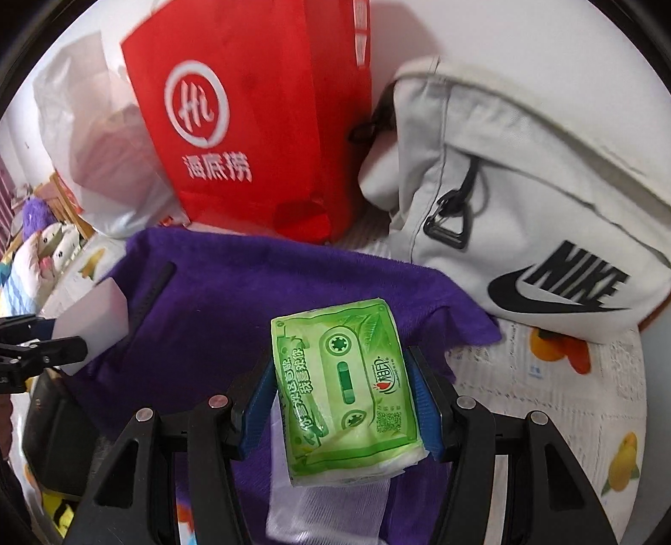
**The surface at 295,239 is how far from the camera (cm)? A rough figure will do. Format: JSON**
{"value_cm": 25}

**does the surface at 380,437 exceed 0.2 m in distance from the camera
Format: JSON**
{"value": false}

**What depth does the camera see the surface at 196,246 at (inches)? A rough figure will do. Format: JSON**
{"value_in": 9}

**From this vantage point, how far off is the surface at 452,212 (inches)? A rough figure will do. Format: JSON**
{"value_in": 6}

